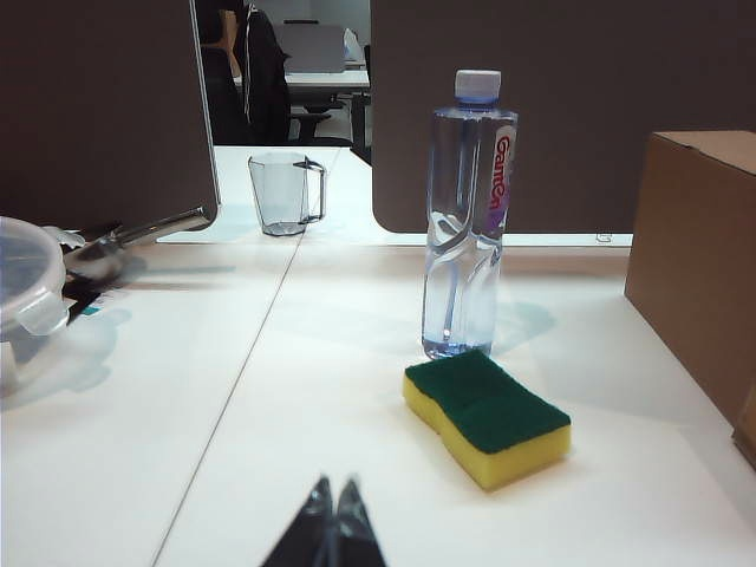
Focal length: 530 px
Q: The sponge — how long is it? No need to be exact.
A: About 10 centimeters
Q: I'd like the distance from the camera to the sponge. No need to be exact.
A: About 35 centimeters
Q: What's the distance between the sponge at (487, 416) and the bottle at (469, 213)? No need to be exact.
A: About 15 centimeters
